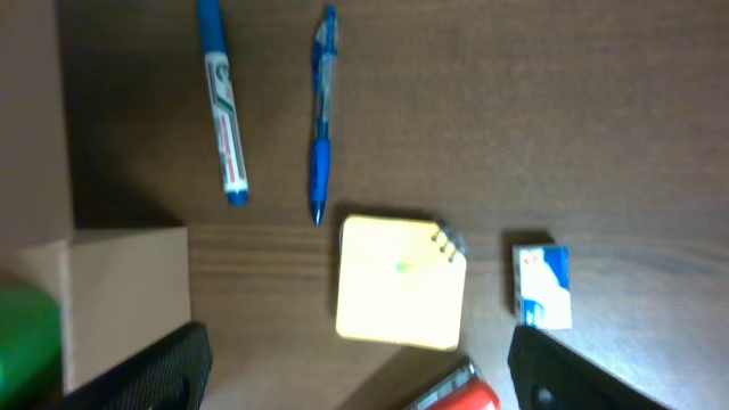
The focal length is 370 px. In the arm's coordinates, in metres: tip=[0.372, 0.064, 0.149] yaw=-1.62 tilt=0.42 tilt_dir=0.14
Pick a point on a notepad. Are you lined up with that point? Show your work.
Notepad: at (403, 260)
Spot straight below the gripper: (380, 253)
Offset right in the image ≈ 0.015 m
Offset up in the image ≈ -0.004 m
Image right, in the arm's axes = (cos(yaw), sin(yaw)) = (cos(-1.62), sin(-1.62)) = (-0.049, -0.999)
Image up, in the arm's axes = (-sin(yaw), cos(yaw)) = (0.999, -0.049)
Move = offset right × image right + offset up × image up = 0.015 × (-0.049, -0.999) + (-0.004) × (0.999, -0.049) = (-0.005, -0.015) m
Goal = tip + move = (0.372, 0.064) + (-0.005, -0.015) = (0.367, 0.049) m
Length of the move = √((-0.005)² + (-0.015)²) = 0.016 m
Lined up (within 0.02 m)? 0.016 < 0.02, so yes
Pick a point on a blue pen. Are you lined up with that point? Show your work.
Blue pen: at (325, 41)
Spot straight below the gripper: (380, 253)
Offset right in the image ≈ -0.038 m
Offset up in the image ≈ 0.139 m
Image right, in the arm's axes = (cos(yaw), sin(yaw)) = (cos(-1.62), sin(-1.62)) = (-0.049, -0.999)
Image up, in the arm's axes = (-sin(yaw), cos(yaw)) = (0.999, -0.049)
Move = offset right × image right + offset up × image up = -0.038 × (-0.049, -0.999) + 0.139 × (0.999, -0.049) = (0.141, 0.031) m
Goal = tip + move = (0.372, 0.064) + (0.141, 0.031) = (0.513, 0.095) m
Length of the move = √(0.141² + 0.031²) = 0.144 m
Lined up (within 0.02 m)? 0.144 ≥ 0.02, so no
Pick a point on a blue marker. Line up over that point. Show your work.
Blue marker: at (219, 97)
Spot straight below the gripper: (380, 253)
Offset right in the image ≈ -0.107 m
Offset up in the image ≈ 0.102 m
Image right, in the arm's axes = (cos(yaw), sin(yaw)) = (cos(-1.62), sin(-1.62)) = (-0.049, -0.999)
Image up, in the arm's axes = (-sin(yaw), cos(yaw)) = (0.999, -0.049)
Move = offset right × image right + offset up × image up = -0.107 × (-0.049, -0.999) + 0.102 × (0.999, -0.049) = (0.107, 0.102) m
Goal = tip + move = (0.372, 0.064) + (0.107, 0.102) = (0.479, 0.166) m
Length of the move = √(0.107² + 0.102²) = 0.148 m
Lined up already (within 0.02 m)? 0.148 ≥ 0.02, so no
